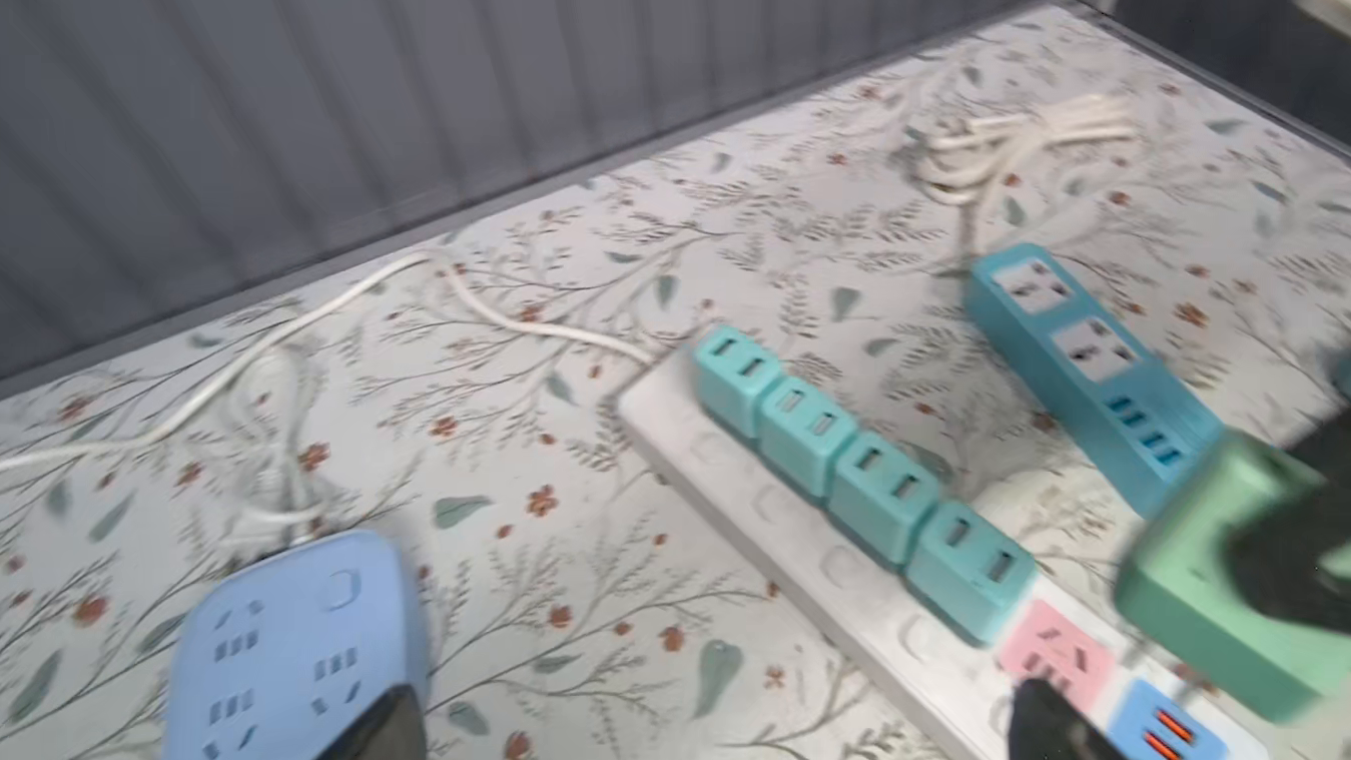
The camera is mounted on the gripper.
Operator: If the teal socket block @ (884, 496) and the blue square socket block @ (1145, 429) were accidentally swapped, on which side of the blue square socket block @ (1145, 429) would the teal socket block @ (884, 496) then be, left or right? Return JSON.
Robot: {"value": "right"}
Operator: Splitting the photo down the middle, which half would be safe to throw away if the blue square socket block @ (1145, 429) is needed, left or right? Return JSON.
Robot: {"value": "left"}
Operator: Imagine wiping the image blank with a sideways stroke beginning at the right border. Does the teal socket block @ (884, 496) vanish ahead of the centre point? Return JSON.
Robot: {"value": "yes"}
